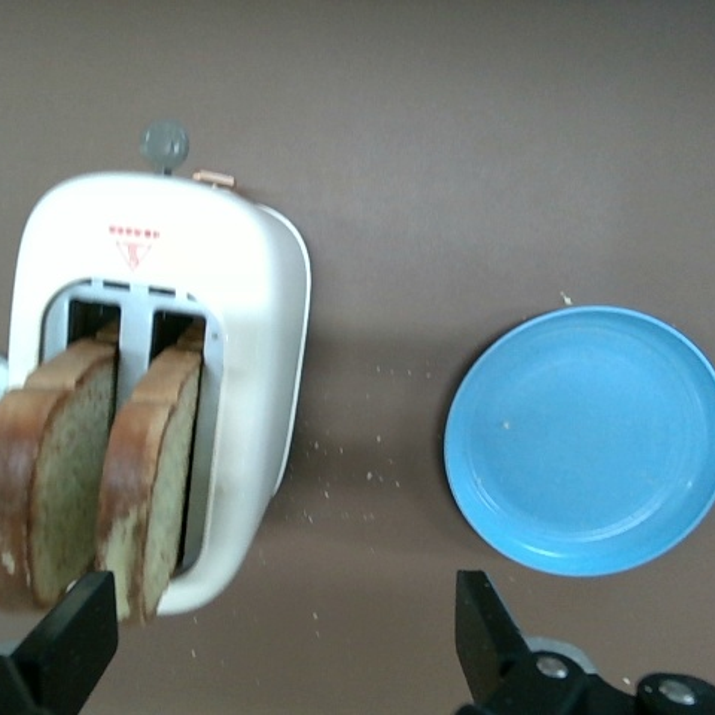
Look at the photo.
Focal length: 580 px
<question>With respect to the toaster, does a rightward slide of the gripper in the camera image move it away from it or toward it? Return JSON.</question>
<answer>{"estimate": "away from it"}</answer>
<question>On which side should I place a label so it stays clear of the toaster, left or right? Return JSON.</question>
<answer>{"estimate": "right"}</answer>
